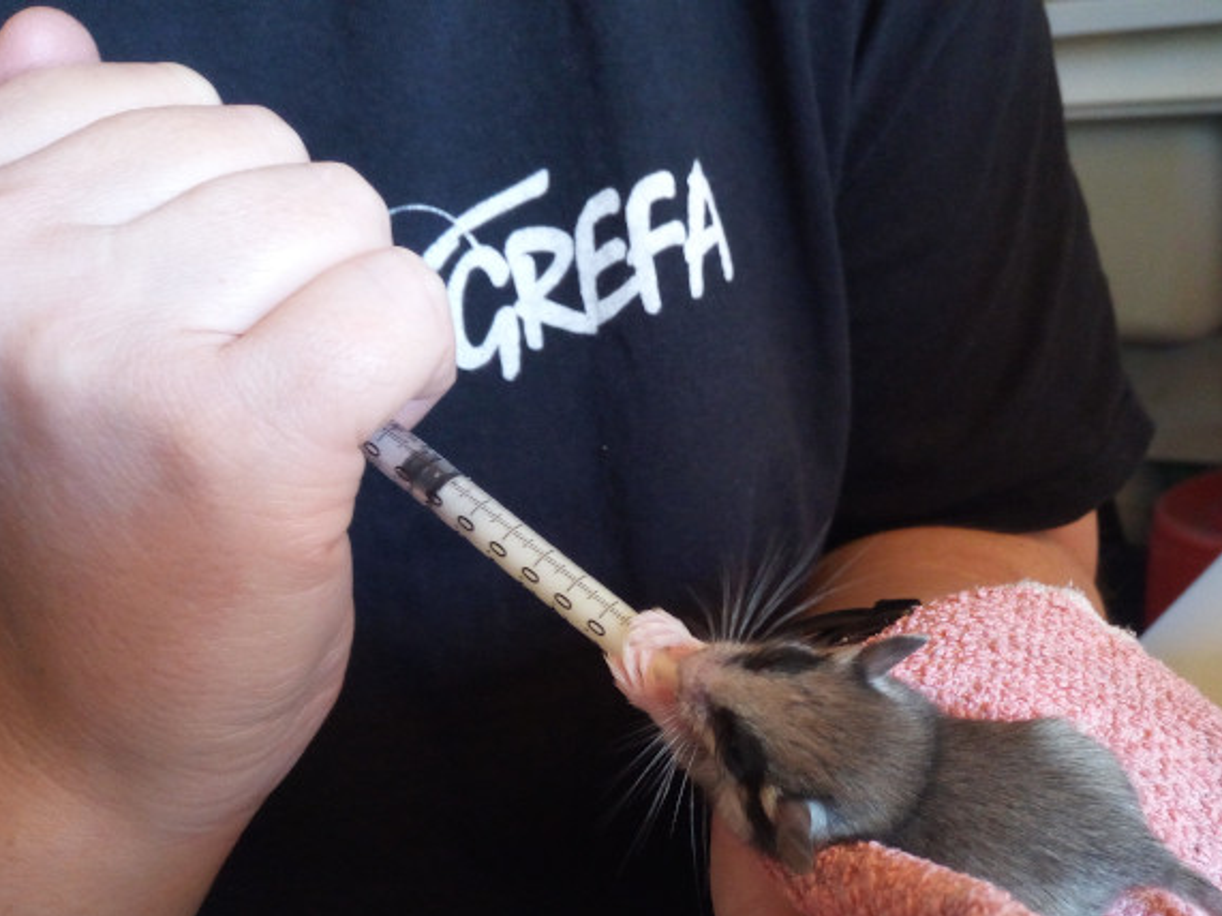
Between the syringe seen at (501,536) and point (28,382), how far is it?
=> 80 mm
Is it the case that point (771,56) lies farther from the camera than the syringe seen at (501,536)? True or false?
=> true
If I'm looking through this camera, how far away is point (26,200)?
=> 247 mm
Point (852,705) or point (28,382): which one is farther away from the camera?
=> point (852,705)
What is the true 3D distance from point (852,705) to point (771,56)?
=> 139 mm
